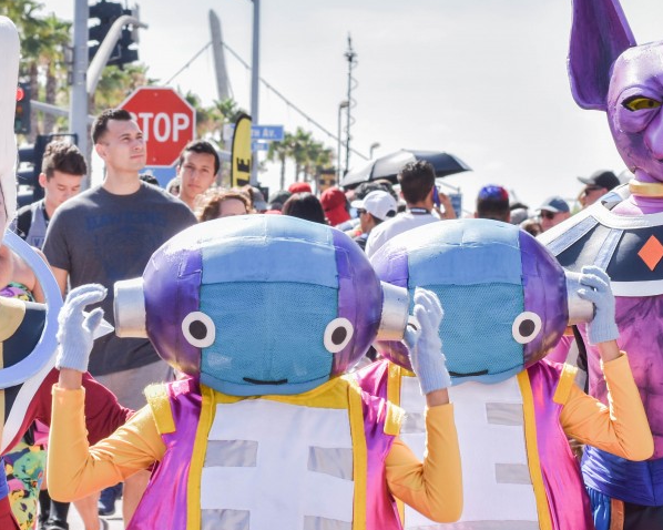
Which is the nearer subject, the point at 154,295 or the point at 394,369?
the point at 154,295

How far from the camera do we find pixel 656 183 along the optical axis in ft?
10.8

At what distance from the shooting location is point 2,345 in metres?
3.01

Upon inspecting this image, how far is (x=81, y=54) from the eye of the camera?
14.4 metres

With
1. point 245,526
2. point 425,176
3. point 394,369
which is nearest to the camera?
point 245,526

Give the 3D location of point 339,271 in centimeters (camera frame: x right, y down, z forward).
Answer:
(2, 1, 272)

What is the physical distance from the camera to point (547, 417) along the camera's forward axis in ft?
9.97

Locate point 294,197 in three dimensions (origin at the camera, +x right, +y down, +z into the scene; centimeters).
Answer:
(-20, -37, 716)

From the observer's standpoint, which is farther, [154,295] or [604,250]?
[604,250]

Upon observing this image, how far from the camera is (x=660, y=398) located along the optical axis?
3118 millimetres

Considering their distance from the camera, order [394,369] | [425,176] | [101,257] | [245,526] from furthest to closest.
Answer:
[425,176], [101,257], [394,369], [245,526]

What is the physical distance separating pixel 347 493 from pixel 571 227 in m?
1.14

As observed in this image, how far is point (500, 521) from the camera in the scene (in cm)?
295

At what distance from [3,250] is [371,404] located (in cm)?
139

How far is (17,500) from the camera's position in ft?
12.5

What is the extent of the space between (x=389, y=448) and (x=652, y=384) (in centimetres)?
74

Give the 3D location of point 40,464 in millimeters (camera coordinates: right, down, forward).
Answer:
(-964, 659, 4273)

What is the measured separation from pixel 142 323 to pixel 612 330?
107 cm

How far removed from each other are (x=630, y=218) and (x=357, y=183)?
13.1 metres

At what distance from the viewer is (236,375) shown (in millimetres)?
2690

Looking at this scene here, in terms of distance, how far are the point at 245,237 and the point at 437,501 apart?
680 millimetres

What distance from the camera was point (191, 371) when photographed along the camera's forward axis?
9.01 feet

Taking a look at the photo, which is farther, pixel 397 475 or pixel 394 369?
pixel 394 369
